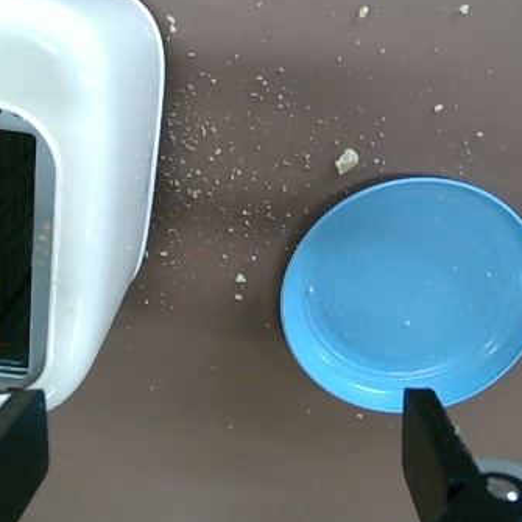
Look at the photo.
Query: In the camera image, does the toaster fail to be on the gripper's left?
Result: no
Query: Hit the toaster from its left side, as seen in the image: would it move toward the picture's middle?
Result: yes
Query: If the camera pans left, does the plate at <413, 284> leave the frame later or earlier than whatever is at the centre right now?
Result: earlier
